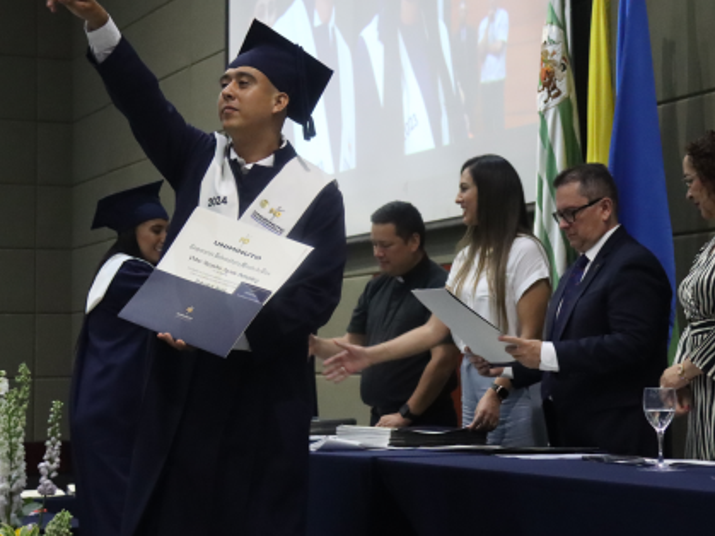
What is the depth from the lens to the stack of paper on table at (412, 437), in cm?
290.2
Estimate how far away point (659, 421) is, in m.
2.186
